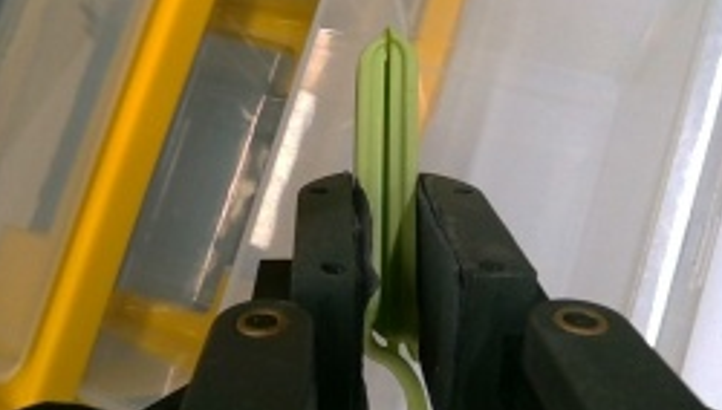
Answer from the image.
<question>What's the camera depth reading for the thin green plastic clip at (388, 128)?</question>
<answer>about 9.6 centimetres</answer>
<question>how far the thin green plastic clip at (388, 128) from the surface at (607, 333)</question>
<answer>about 4.3 centimetres</answer>
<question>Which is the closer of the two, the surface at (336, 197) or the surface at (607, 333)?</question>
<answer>the surface at (607, 333)</answer>
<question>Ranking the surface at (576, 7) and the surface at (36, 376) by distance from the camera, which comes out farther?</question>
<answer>the surface at (576, 7)</answer>
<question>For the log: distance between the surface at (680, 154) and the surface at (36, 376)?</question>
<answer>about 11.6 centimetres</answer>
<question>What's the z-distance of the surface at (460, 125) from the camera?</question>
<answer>about 32.0 centimetres</answer>
